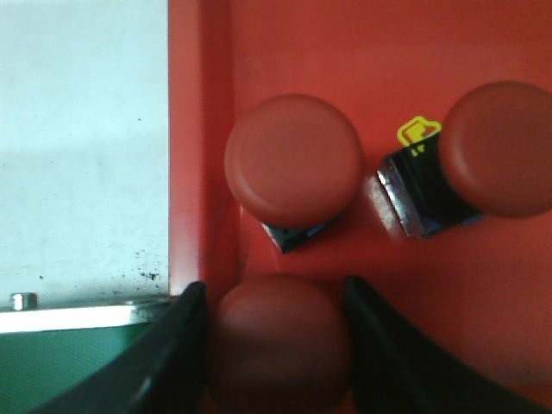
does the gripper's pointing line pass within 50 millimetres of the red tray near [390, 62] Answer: no
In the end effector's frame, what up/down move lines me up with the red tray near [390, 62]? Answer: up 60 millimetres
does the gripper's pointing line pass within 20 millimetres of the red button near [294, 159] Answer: no
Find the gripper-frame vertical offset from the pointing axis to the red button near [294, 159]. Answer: up 40 millimetres
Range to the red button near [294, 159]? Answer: about 115 millimetres
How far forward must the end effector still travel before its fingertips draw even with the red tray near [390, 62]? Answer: about 114 millimetres
